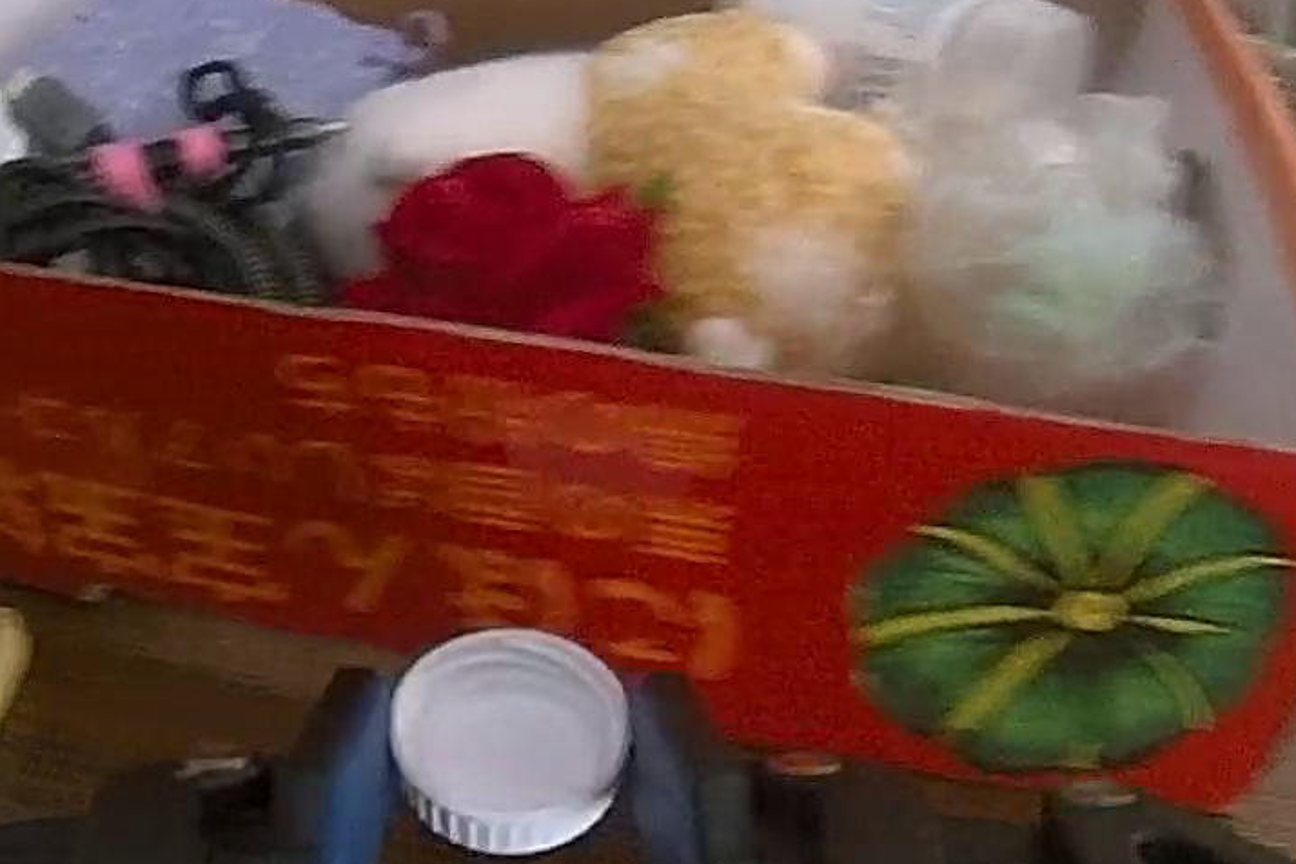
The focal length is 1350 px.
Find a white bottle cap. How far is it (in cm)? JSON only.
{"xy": [510, 741], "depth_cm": 12.6}
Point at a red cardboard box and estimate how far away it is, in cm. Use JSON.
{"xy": [432, 471], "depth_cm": 18.1}
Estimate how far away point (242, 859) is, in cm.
8.8
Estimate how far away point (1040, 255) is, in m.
0.22
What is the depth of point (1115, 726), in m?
0.17
